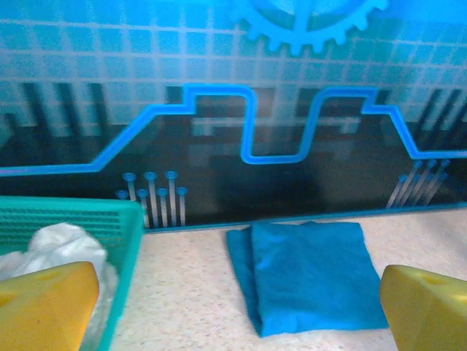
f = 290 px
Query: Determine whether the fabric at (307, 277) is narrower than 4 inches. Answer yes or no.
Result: No.
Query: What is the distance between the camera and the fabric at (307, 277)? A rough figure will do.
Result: 48 centimetres.
